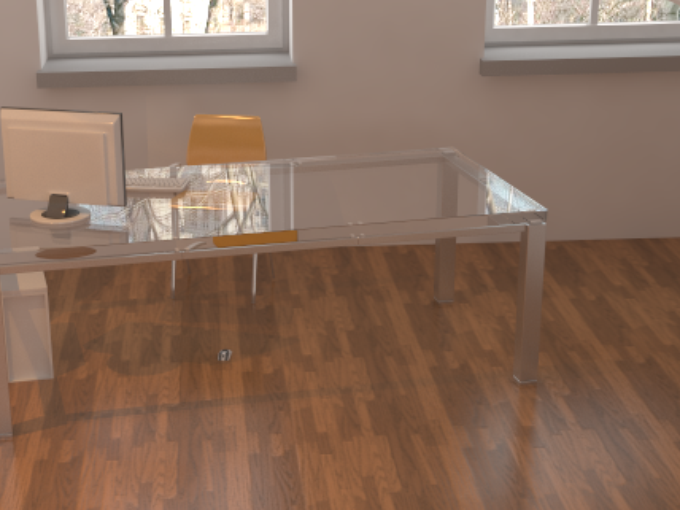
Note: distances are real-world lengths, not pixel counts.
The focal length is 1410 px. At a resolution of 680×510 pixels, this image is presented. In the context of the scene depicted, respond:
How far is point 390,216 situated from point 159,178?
1.09 m

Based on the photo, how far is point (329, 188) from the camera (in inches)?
236

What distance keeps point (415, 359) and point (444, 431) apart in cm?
73

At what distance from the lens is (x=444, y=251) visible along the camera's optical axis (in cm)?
675

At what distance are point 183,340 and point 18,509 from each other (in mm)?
1668

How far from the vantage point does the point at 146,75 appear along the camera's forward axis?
7.23 metres

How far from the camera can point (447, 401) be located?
18.8ft

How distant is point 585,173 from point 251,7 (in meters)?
2.77

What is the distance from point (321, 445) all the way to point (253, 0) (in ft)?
15.4

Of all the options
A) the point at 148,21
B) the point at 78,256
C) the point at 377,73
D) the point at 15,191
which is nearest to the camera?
the point at 78,256

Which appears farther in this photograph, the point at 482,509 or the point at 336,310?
the point at 336,310

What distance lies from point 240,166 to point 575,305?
1.75m

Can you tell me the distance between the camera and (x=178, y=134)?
742 cm

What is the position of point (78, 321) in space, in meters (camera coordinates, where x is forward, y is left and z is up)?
(6.57, 1.23, -0.31)

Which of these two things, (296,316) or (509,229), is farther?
(296,316)

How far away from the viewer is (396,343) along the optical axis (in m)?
6.33

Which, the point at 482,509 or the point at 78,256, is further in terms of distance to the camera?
the point at 78,256

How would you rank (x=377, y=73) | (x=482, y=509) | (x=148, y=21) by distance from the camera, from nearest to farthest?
(x=482, y=509), (x=377, y=73), (x=148, y=21)

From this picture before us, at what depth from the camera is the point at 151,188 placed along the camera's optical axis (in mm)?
5917

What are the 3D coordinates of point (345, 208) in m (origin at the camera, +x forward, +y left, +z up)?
(5.70, -0.02, 0.18)

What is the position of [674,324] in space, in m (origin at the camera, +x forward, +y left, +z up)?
(6.58, -1.52, -0.32)

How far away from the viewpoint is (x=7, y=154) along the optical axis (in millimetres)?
5591

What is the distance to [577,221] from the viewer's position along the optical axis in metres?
7.78
